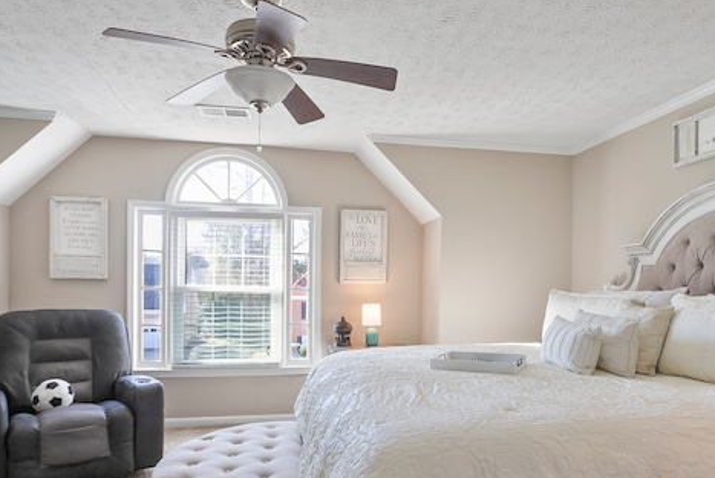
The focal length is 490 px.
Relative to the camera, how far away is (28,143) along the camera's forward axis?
11.9 ft

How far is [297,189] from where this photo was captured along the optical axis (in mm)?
4463

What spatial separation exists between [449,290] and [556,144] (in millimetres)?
1556

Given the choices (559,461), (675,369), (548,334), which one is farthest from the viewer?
(548,334)

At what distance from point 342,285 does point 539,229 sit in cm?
183

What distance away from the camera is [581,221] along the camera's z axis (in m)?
4.06

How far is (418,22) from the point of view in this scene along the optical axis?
225cm

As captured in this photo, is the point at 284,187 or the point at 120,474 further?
the point at 284,187

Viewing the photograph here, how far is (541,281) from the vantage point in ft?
13.6

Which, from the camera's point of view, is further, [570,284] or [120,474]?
[570,284]

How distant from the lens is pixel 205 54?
103 inches

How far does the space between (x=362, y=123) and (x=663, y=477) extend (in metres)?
3.00

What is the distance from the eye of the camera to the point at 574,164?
13.8 feet

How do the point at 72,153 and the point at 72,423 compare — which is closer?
the point at 72,423

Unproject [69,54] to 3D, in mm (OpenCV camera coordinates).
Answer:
(-1493, -954, 2693)

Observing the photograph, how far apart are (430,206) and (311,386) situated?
218 cm

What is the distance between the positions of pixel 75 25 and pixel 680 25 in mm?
2764

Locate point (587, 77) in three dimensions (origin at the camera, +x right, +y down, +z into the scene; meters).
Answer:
(1.32, -0.92, 2.77)

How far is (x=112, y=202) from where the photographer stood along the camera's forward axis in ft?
13.9

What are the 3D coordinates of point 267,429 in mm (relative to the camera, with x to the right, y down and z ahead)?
(-448, 957, 2404)

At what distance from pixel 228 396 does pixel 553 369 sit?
3009 millimetres

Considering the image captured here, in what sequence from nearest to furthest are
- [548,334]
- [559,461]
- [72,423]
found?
[559,461], [548,334], [72,423]

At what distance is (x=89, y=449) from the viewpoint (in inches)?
111
